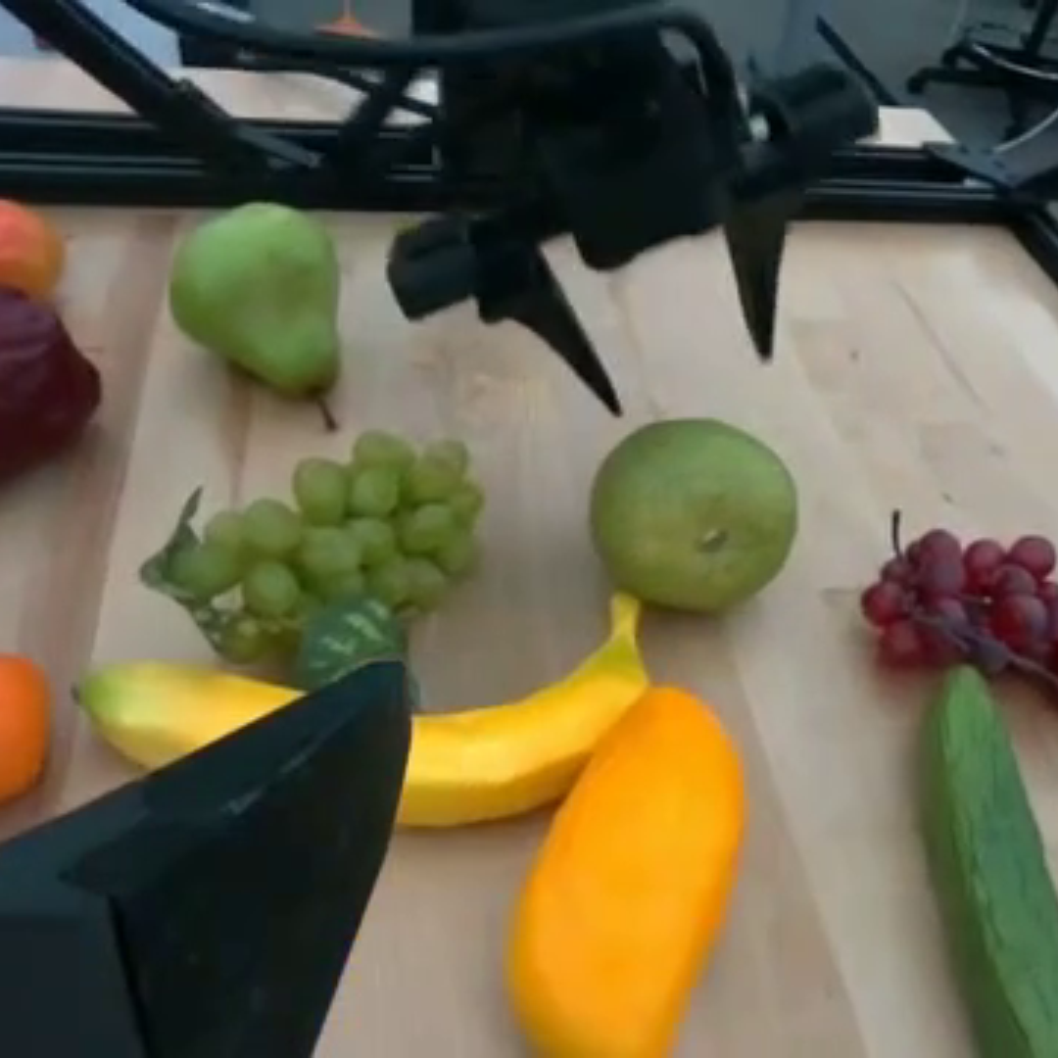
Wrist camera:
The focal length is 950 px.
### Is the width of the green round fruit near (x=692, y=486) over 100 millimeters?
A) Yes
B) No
B

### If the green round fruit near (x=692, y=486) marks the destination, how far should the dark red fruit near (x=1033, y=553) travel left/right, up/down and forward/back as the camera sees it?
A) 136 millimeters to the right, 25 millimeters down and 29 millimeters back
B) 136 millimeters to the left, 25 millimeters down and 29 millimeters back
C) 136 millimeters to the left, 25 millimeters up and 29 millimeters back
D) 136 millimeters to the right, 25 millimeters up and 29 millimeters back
C

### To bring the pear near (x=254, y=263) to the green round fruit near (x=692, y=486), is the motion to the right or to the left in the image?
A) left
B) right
B

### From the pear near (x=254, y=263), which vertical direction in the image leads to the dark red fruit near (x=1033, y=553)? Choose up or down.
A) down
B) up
A

